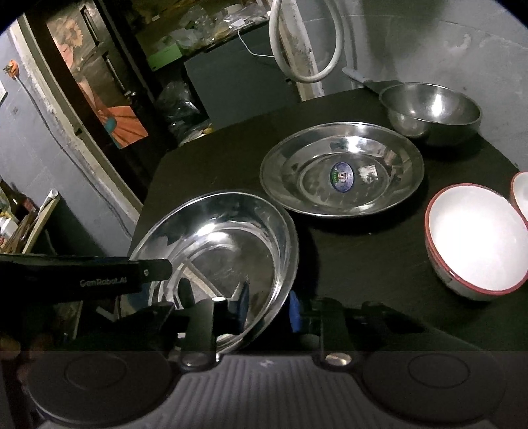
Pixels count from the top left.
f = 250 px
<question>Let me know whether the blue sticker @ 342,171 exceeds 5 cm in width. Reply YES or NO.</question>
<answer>NO.</answer>
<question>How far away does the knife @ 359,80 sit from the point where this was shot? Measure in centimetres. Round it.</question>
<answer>Approx. 36 cm.</answer>
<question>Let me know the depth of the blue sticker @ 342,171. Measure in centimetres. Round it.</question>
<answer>Approx. 23 cm.</answer>
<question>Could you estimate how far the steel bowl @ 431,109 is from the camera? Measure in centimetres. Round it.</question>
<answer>Approx. 21 cm.</answer>
